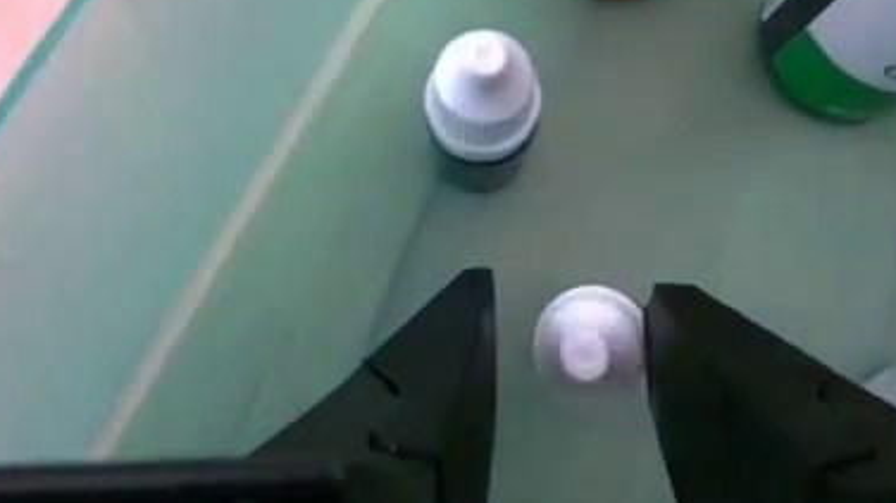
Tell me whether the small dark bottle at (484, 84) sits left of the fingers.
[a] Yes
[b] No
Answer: a
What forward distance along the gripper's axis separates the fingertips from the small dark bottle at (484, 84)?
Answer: 0.8cm
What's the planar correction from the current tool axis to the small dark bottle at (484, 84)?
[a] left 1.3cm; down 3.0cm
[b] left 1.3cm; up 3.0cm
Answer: b
